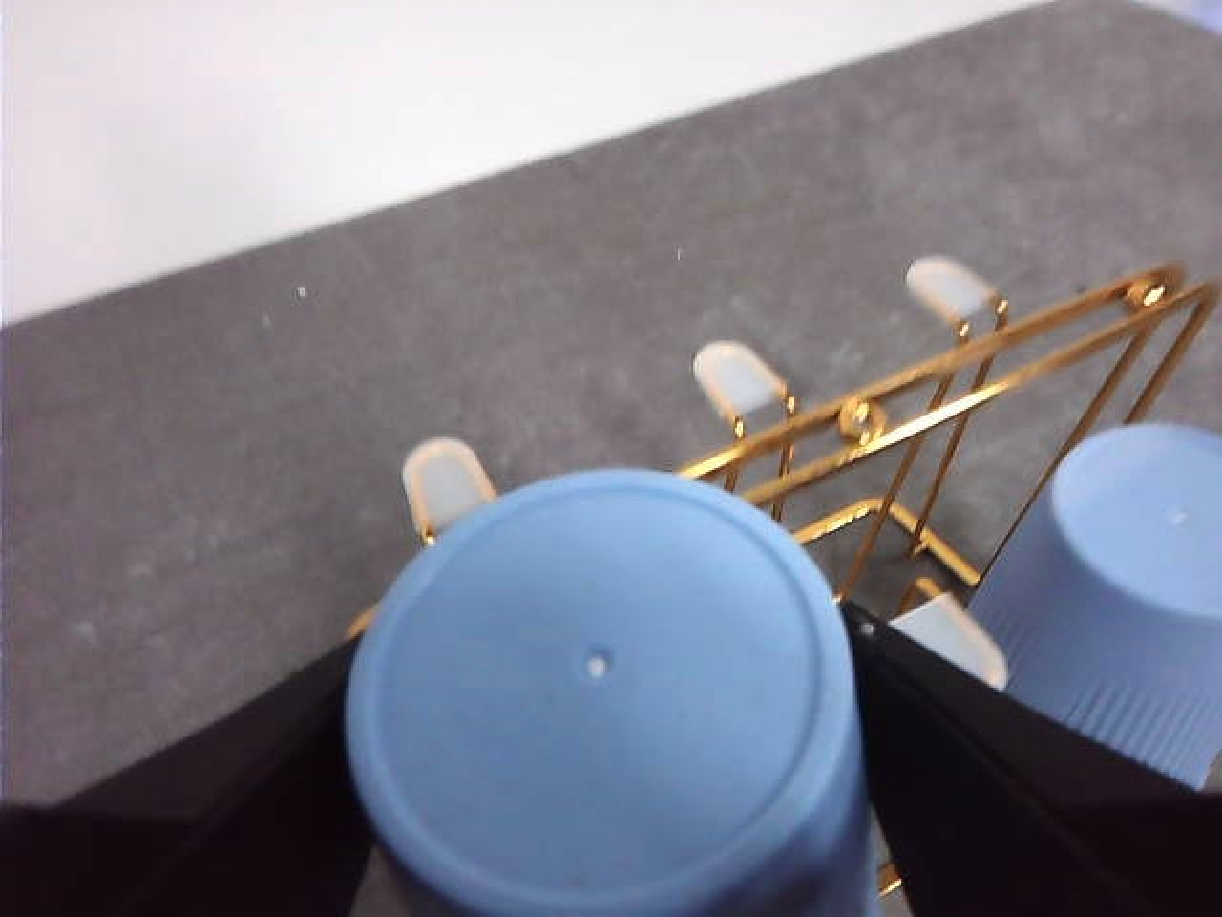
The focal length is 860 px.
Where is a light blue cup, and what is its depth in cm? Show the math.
Location: (604, 705)
Edge pixels: (350, 694), (854, 694)
Apparent span = 854 - 350 = 504 px
Real span: about 5.4 cm
Distance = focal length * real span / apparent span = 860 * 5.4 / 504 = 9.2 cm
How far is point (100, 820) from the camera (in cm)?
6.7
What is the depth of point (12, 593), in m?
0.38
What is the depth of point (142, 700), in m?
0.35
